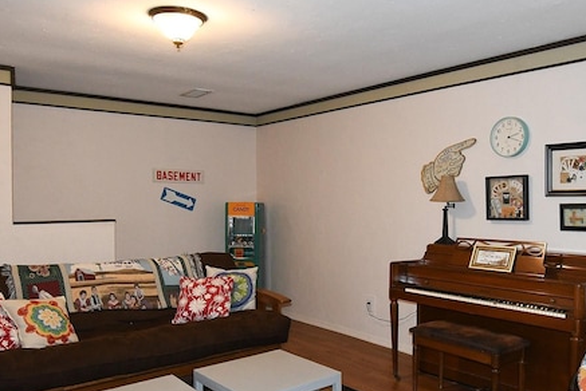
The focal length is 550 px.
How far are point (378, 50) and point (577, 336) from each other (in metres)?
2.20

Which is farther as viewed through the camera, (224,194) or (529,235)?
(224,194)

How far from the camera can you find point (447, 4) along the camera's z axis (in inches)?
113

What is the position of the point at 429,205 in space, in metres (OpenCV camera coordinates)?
(1.11, 0.08, 4.35)

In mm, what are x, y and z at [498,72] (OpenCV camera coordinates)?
(1472, -879, 3850)

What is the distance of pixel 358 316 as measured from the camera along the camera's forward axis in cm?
507

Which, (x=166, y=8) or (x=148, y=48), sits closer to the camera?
(x=166, y=8)

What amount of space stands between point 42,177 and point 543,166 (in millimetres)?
4336

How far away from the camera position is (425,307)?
401 cm

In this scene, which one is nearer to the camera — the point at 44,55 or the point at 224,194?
the point at 44,55

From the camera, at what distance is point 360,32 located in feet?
11.0

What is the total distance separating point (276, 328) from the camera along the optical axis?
3.77m

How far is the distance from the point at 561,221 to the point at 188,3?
2.63 m

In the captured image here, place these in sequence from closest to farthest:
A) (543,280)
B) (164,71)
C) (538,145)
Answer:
(543,280)
(538,145)
(164,71)

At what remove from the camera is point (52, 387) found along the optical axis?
3012 mm

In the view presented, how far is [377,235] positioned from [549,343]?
192 cm

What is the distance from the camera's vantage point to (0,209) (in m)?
4.44

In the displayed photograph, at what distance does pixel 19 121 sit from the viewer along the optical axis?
5180 mm

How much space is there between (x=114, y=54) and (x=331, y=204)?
2398mm

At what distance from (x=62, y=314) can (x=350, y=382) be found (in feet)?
6.40

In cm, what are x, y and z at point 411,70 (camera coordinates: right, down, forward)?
(93, -99, 430)

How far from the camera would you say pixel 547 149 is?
3523 mm

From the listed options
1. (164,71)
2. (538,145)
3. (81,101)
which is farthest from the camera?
(81,101)
